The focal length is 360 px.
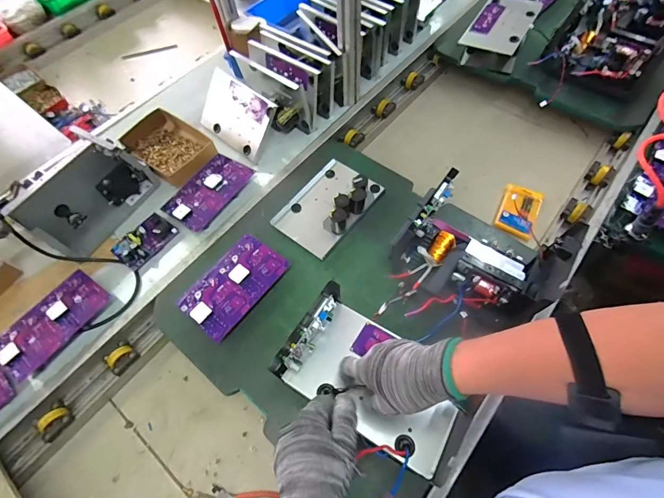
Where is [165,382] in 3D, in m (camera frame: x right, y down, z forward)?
(-0.339, 0.272, 0.729)

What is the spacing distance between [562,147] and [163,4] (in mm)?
1519

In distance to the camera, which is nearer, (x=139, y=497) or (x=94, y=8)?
(x=139, y=497)

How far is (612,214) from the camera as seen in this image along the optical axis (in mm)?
775

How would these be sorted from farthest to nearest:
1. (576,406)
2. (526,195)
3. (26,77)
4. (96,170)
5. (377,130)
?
(26,77) → (377,130) → (526,195) → (96,170) → (576,406)

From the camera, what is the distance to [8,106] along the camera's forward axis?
1.08m

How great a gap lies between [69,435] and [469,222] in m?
0.89

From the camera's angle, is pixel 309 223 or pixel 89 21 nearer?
pixel 309 223

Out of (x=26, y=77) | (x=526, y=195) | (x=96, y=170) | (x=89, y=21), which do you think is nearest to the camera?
(x=96, y=170)

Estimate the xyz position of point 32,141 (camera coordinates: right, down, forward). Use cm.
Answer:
(-81.4, -29.2, 97.1)

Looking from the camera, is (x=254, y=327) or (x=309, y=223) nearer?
(x=254, y=327)

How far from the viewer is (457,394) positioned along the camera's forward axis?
35.8 centimetres

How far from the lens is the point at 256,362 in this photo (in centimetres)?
64.9

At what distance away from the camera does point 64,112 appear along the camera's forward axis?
1105 millimetres

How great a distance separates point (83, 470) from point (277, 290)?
0.47 metres

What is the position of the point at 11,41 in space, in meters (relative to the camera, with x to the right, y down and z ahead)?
(-1.088, -0.705, 1.213)

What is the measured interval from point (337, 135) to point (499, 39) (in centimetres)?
51.2

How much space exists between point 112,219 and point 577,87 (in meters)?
1.20

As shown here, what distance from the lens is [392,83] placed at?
106.0 cm

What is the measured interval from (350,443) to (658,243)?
76.6 cm

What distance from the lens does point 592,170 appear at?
0.85 metres

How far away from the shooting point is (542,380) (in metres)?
0.34

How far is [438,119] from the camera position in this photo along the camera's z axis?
3.321ft
